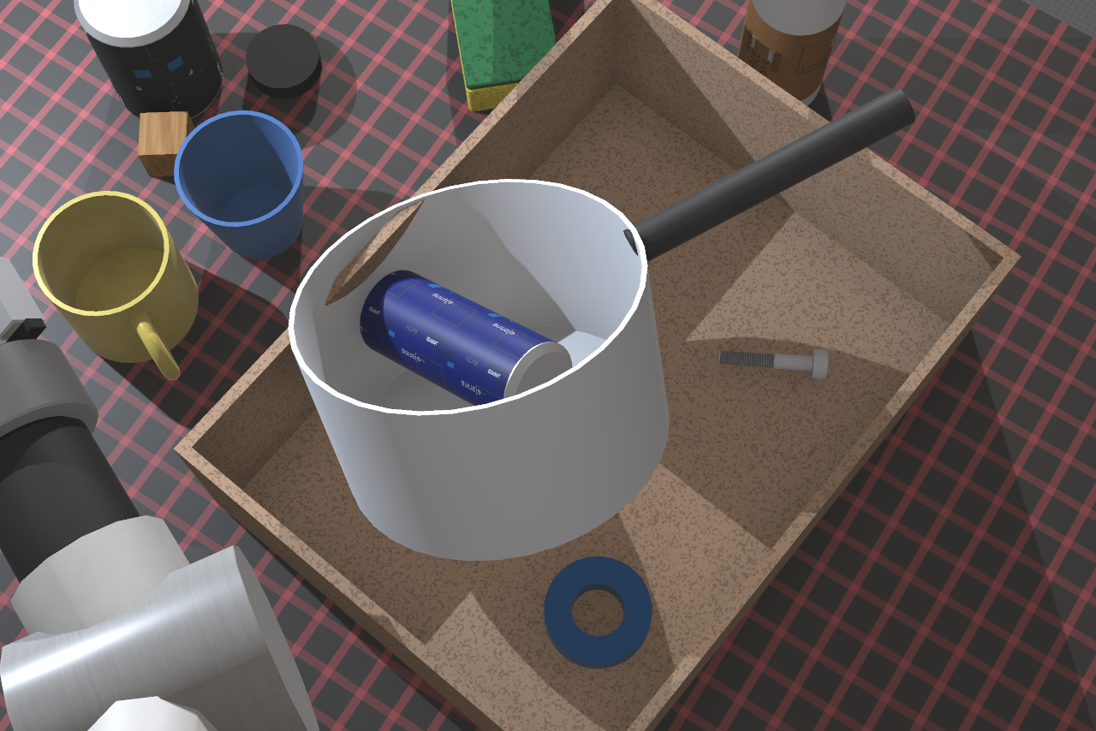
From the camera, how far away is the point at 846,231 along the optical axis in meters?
1.037

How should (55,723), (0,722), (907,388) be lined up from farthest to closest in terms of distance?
1. (0,722)
2. (907,388)
3. (55,723)

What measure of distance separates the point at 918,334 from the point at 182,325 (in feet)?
1.569

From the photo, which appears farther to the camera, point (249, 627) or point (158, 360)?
point (158, 360)

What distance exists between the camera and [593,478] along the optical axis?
33.61 inches

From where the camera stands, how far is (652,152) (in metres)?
1.082

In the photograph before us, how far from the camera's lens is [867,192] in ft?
3.206

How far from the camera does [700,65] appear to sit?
3.271 ft

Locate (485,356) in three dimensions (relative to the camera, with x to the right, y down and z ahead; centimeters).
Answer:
(-3.5, -0.5, 87.8)

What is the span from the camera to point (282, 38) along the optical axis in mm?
1100

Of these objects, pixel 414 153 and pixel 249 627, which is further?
pixel 414 153

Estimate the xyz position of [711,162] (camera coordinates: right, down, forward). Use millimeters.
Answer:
(111, -138, 1079)

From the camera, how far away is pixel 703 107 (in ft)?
3.408

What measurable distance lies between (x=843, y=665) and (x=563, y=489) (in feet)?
0.790

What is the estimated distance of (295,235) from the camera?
3.473 ft

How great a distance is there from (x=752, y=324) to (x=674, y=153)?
134 millimetres

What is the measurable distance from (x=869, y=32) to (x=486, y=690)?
52.7cm
